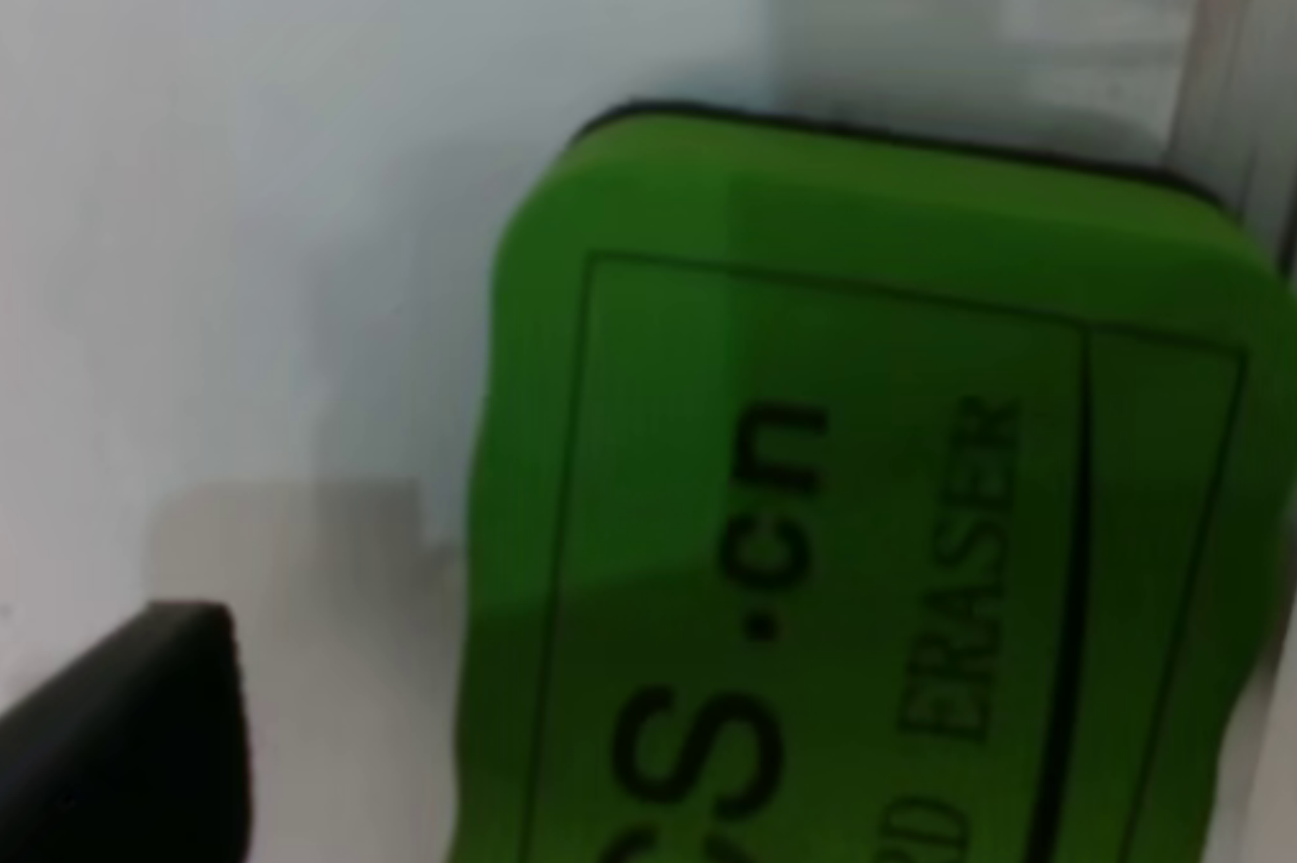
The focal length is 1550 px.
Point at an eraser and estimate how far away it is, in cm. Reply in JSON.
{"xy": [882, 529], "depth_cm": 11.8}
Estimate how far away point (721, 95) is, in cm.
13.4
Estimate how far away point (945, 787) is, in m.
0.125
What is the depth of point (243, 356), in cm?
14.8
